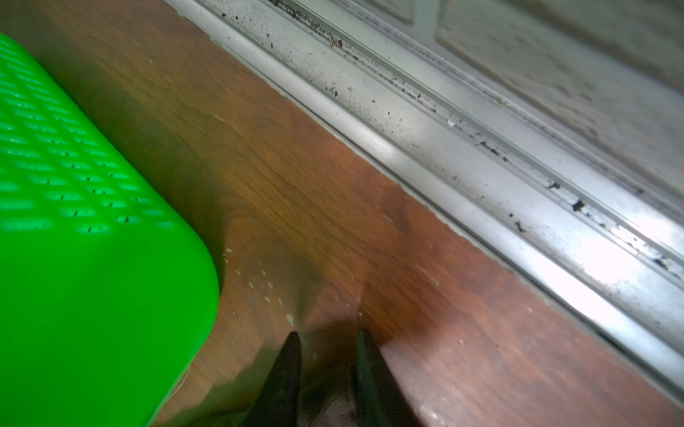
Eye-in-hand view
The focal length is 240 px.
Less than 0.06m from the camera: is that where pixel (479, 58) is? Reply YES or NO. NO
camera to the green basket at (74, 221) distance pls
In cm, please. It's 7.1cm away.
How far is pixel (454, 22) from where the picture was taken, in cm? I'd estimate 8.3cm.
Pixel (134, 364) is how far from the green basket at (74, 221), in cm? That's roughly 4.4cm.
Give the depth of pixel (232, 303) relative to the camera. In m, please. Looks like 0.118m.
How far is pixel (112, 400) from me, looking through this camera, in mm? 62mm or so.
